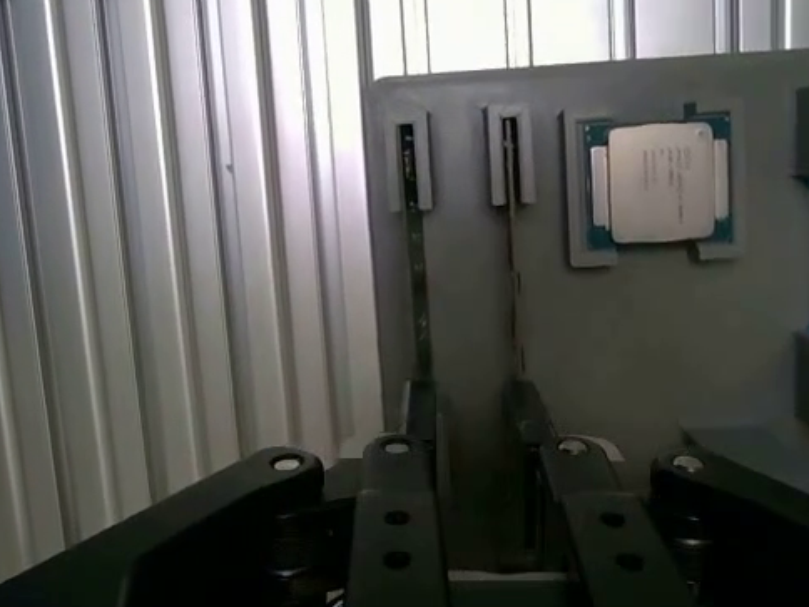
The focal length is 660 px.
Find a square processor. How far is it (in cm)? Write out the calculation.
Location: (659, 168)
Edge pixels: (656, 124), (664, 241)
Span in pixels = √((664 - 656)² + (241 - 124)²) = 117 px
Physical span ≈ 4.2 cm
Distance from the camera = focal length · physical span / span in pixels = 660 · 4.2 / 117 = 23.7 cm
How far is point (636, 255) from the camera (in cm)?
25.2
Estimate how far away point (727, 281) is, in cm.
25.2
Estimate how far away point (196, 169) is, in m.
0.26
